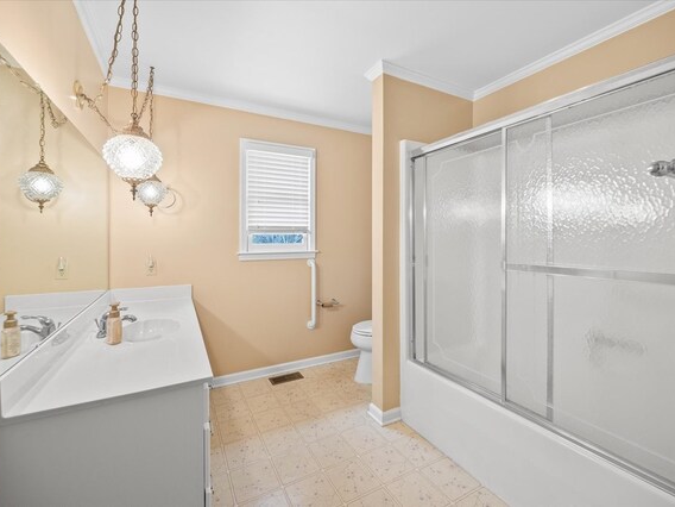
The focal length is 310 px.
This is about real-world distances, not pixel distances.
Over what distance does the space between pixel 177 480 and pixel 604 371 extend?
1.84 metres

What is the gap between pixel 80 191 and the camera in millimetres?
1505

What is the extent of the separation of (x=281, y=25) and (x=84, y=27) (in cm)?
104

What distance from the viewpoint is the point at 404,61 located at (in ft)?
6.90

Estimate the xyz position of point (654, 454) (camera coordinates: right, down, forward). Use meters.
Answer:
(1.23, 0.78, 1.25)

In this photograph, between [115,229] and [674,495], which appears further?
[115,229]

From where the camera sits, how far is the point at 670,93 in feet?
4.07

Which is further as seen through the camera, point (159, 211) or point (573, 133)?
point (159, 211)

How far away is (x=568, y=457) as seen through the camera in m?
1.29

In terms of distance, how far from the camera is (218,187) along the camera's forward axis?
8.18 feet

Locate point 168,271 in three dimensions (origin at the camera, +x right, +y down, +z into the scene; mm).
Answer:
(-1320, 143, 2319)

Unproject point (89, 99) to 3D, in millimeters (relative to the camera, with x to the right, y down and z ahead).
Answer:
(-1323, -819, 1572)

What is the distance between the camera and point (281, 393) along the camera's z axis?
244 cm

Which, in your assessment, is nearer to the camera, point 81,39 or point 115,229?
point 81,39

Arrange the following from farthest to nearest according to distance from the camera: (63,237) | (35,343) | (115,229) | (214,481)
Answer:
(115,229) → (214,481) → (63,237) → (35,343)

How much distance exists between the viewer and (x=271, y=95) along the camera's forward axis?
8.15 feet

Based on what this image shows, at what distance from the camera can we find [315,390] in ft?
8.17

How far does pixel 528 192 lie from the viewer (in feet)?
5.41

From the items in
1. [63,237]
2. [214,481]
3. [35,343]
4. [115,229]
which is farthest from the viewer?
[115,229]

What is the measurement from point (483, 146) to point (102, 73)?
252 centimetres

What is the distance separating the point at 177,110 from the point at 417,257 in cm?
215

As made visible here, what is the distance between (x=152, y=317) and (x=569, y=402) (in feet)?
7.61

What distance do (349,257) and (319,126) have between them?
1320 mm
